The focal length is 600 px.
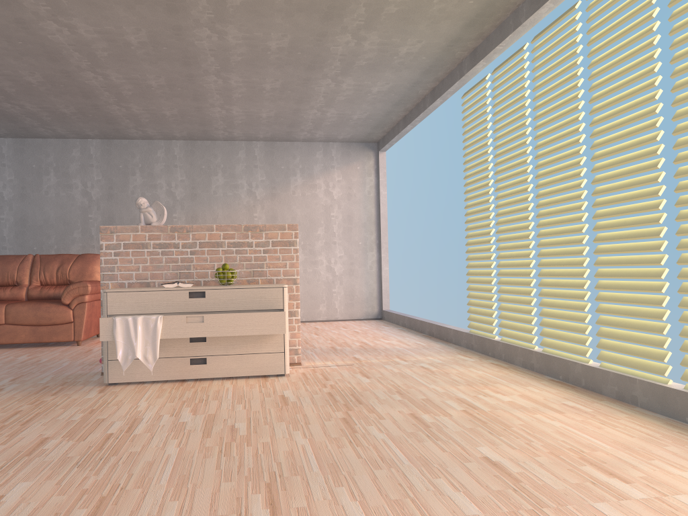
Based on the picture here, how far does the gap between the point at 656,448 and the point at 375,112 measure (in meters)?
5.12

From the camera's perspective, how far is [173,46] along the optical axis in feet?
15.2

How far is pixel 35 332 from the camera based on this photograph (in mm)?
5915

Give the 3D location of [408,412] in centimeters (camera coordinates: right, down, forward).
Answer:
(32, 75, 291)

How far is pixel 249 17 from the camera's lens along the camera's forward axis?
163 inches

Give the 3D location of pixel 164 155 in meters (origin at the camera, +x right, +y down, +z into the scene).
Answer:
(-2.36, -1.35, 7.85)

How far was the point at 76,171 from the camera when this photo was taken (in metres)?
7.67

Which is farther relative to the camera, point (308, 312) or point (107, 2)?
point (308, 312)

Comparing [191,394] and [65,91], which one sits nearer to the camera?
[191,394]

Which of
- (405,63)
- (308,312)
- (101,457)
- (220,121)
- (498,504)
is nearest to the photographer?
(498,504)

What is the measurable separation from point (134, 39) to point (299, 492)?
3.80m

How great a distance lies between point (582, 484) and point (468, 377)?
190 cm

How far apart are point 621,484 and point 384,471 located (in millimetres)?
762

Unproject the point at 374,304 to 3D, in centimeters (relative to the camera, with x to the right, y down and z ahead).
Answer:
(42, 65, 828)

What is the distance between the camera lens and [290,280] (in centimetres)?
444

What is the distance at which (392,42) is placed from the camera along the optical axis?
15.3 feet

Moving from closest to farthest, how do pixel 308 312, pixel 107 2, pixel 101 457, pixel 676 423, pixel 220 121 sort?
pixel 101 457 < pixel 676 423 < pixel 107 2 < pixel 220 121 < pixel 308 312

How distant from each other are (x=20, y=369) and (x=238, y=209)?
3914 mm

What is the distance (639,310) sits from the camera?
2948mm

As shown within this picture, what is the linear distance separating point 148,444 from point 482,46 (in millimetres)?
3794

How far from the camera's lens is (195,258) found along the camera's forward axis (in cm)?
433

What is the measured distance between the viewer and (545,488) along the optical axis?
6.17 ft

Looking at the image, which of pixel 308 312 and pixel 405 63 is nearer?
pixel 405 63
